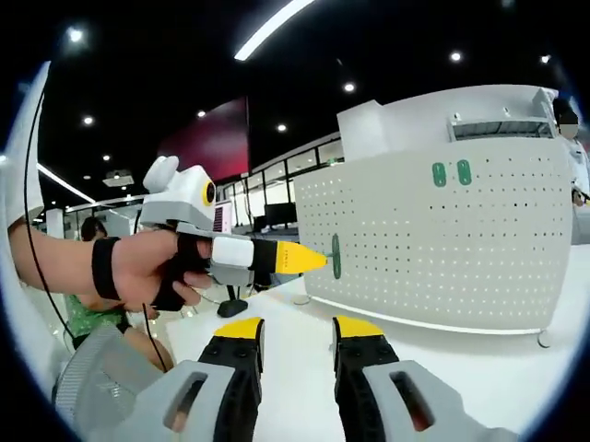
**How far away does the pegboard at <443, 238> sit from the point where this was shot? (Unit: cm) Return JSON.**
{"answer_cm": 28.8}

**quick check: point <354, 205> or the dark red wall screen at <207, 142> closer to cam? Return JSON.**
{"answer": "point <354, 205>"}

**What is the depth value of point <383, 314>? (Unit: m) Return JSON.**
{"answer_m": 0.400}

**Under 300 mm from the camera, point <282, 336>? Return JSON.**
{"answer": false}

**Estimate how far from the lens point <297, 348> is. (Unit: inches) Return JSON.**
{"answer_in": 13.6}

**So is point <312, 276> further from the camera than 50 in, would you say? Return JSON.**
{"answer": false}

